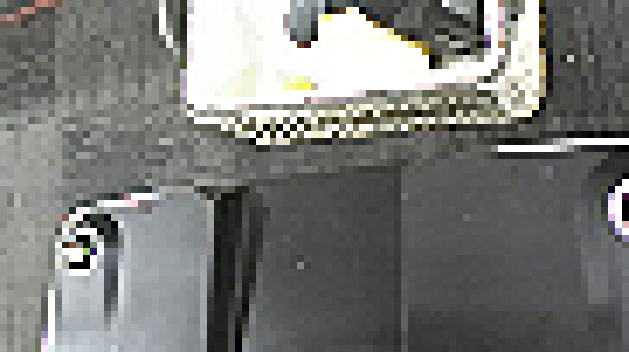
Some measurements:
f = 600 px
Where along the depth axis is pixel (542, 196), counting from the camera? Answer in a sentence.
The camera is 46.7 cm from pixel (542, 196).
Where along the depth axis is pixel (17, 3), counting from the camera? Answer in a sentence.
The camera is 119.8 cm from pixel (17, 3).
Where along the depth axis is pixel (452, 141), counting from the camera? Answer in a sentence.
The camera is 78.0 cm from pixel (452, 141).
